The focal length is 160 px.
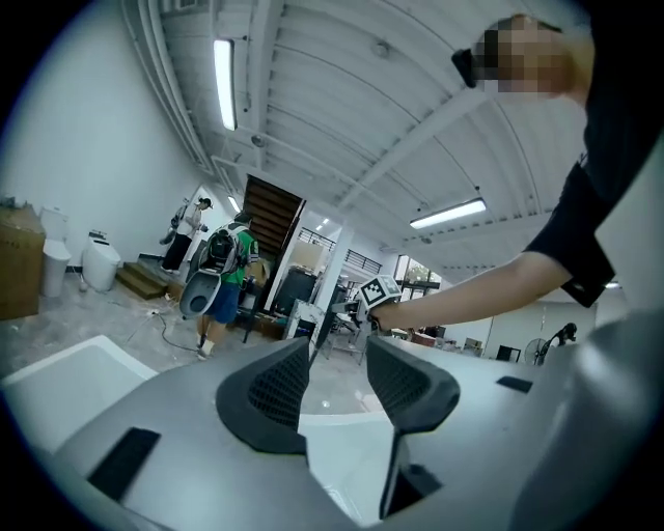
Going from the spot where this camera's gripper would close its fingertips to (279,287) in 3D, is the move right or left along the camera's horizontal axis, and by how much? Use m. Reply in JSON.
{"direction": "left", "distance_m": 1.136}

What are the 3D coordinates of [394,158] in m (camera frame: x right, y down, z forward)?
(0.670, -1.184, 1.506)

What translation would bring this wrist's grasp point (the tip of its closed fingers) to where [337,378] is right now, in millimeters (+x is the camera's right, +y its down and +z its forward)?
(28, 1599, 1839)

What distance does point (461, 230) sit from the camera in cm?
236.0

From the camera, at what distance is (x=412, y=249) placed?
12.285 feet

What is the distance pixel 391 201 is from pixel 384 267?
3.286 meters

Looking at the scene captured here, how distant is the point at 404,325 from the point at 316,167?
2.747 meters

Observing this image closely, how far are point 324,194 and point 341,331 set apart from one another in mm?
3306

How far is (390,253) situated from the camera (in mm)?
5646

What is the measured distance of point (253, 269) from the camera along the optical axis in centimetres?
234.0

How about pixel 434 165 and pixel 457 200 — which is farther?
pixel 457 200

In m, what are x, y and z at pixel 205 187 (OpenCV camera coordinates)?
(-3.485, -2.054, 3.264)

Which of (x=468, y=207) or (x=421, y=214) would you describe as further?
(x=421, y=214)

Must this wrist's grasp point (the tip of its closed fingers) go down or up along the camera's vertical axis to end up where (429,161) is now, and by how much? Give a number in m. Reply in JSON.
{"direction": "up", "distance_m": 1.275}

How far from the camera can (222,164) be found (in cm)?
248.7

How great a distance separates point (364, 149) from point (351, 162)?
0.326m

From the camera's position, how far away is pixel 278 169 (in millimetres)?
2703

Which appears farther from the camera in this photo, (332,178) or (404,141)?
(332,178)

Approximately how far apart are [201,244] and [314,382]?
9.278 feet

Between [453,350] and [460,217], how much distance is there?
4.522 m

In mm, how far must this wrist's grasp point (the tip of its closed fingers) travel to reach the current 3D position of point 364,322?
301

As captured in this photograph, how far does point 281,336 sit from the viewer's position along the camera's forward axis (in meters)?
2.564

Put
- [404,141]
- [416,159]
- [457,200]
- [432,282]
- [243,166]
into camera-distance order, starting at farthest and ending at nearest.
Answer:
[432,282] > [243,166] > [457,200] > [416,159] > [404,141]

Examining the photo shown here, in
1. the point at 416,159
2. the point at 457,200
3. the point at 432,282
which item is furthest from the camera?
the point at 432,282

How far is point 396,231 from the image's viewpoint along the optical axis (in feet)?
11.530

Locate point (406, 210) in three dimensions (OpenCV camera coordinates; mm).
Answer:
(1288, -967, 2622)

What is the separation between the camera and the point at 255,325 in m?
2.402
